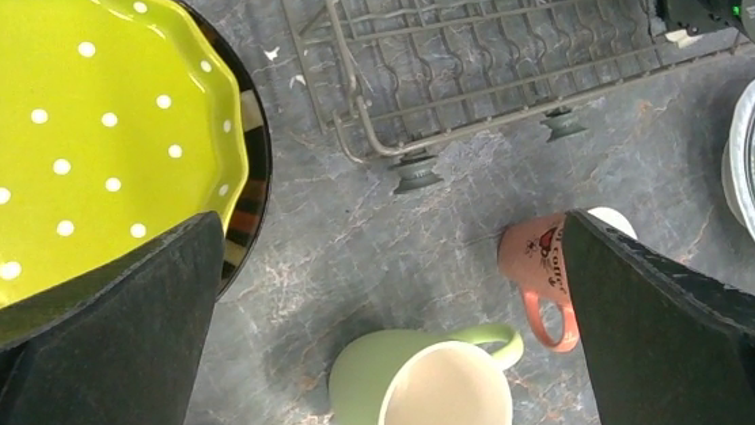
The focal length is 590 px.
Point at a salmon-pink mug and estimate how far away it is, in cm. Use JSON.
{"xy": [532, 266], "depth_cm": 40.4}
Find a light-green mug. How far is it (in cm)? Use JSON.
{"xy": [417, 384], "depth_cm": 38.2}
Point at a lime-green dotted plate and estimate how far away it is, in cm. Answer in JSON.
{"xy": [29, 129], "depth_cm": 29.8}
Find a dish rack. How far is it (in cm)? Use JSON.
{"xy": [469, 18], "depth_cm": 45.9}
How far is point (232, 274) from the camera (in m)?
0.337
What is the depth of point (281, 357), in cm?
37.0
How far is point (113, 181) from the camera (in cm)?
31.4
